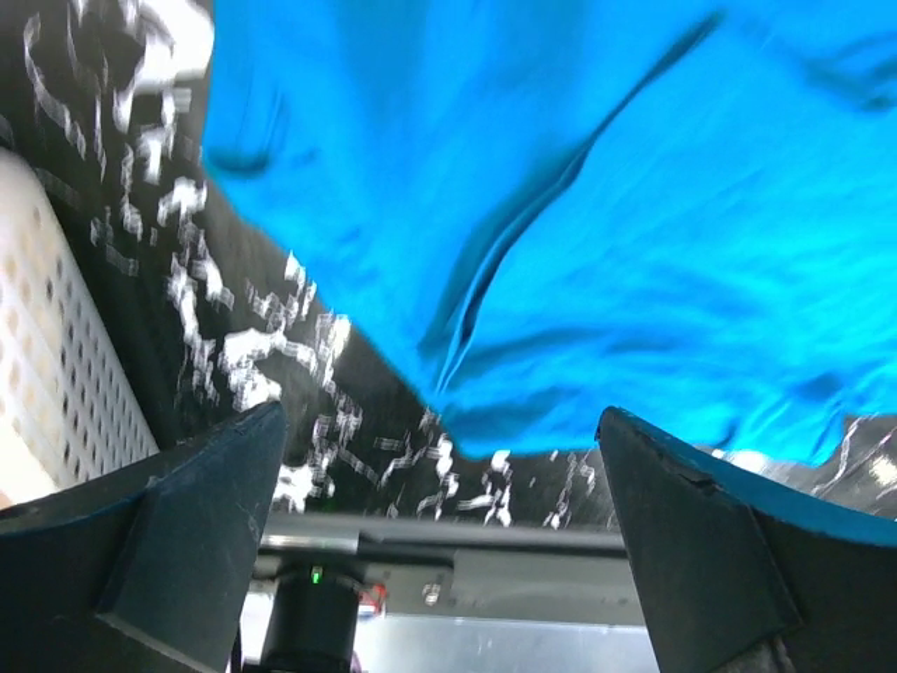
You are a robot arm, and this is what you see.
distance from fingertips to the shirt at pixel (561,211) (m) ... 0.10
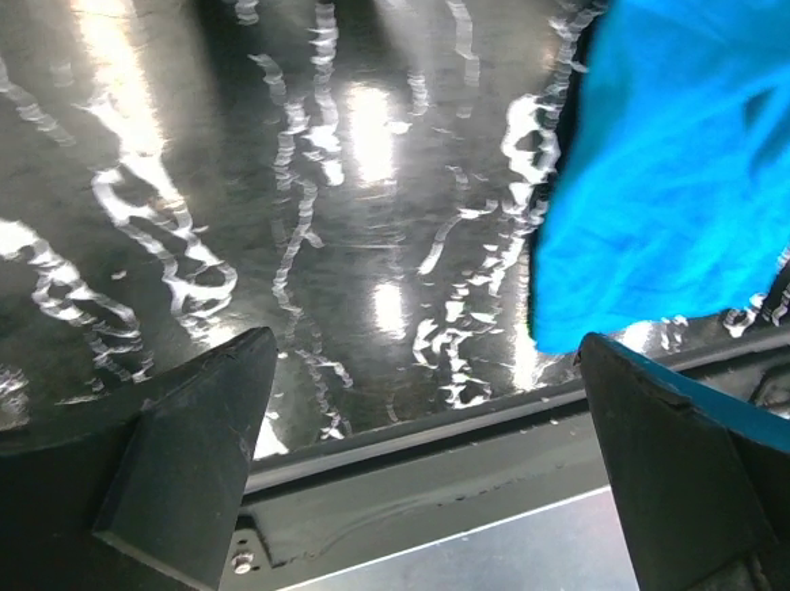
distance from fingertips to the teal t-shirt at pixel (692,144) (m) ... 0.18
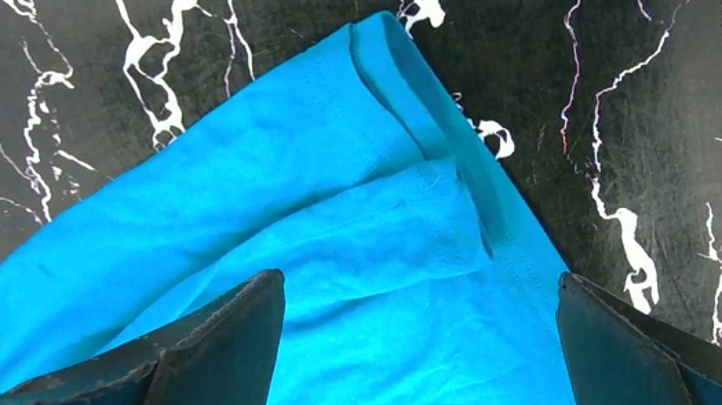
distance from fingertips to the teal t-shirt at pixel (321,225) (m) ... 0.09
